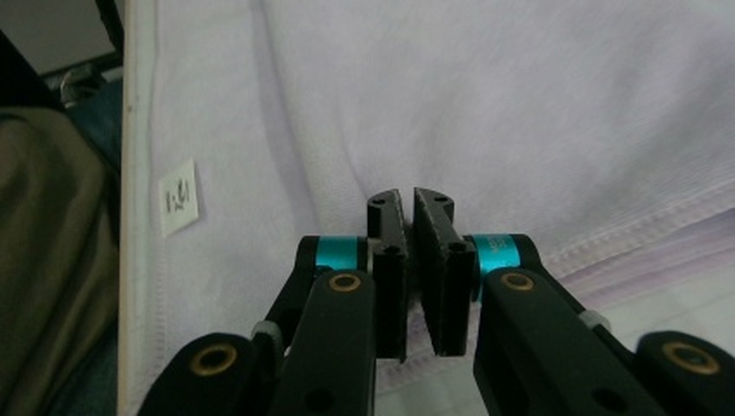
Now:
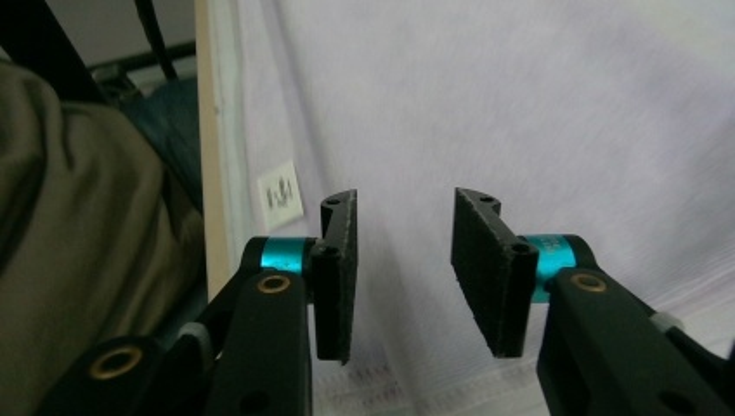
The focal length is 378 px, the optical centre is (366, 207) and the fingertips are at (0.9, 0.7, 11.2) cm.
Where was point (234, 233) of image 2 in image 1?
[136, 241]
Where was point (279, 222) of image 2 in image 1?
[176, 227]
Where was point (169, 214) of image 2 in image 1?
[110, 221]
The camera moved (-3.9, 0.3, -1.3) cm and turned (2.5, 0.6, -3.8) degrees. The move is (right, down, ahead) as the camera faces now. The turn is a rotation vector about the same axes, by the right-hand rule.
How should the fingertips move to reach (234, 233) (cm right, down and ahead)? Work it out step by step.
Match in image 1: (136, 241)
Lens distortion: small
Corrected for the turn = (136, 241) rotated by (-2.5, -0.6, 3.8) degrees = (127, 242)
Parallax in x = 127 - 234 = -107 px
Pixels from centre = 127 - 366 = -239 px
Depth = (focal length × move right - pixels from centre × move ahead) / parallax = (378 × (-3.9) - (-239) × (-1.3)) / (-107) = (-1474.2 - 310.7) / (-107) = -1784.9 / (-107) = 16.7 cm
Right of the camera = (x - centre x) × depth / focal length = (234 - 366) × 16.7 / 378 = -5.8 cm
Down from the camera = (y - centre y) × depth / focal length = (233 - 207) × 16.7 / 378 = 1.1 cm
Offset = (right, down, depth) - fingertips = (-5.8, 1.1, 16.7) - (0.9, 0.7, 11.2) = (-6.7, 0.4, 5.5) cm
Between the fingers? no
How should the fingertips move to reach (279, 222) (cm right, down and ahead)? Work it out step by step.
Match in image 1: (176, 227)
Lens distortion: small
Corrected for the turn = (176, 227) rotated by (-2.5, -0.6, 3.8) degrees = (169, 231)
Parallax in x = 169 - 279 = -110 px
Pixels from centre = 169 - 366 = -197 px
Depth = (focal length × move right - pixels from centre × move ahead) / parallax = (378 × (-3.9) - (-197) × (-1.3)) / (-110) = (-1474.2 - 256.1) / (-110) = -1730.3 / (-110) = 15.7 cm
Right of the camera = (x - centre x) × depth / focal length = (279 - 366) × 15.7 / 378 = -3.6 cm
Down from the camera = (y - centre y) × depth / focal length = (222 - 207) × 15.7 / 378 = 0.6 cm
Offset = (right, down, depth) - fingertips = (-3.6, 0.6, 15.7) - (0.9, 0.7, 11.2) = (-4.5, -0.1, 4.5) cm
Between the fingers? no
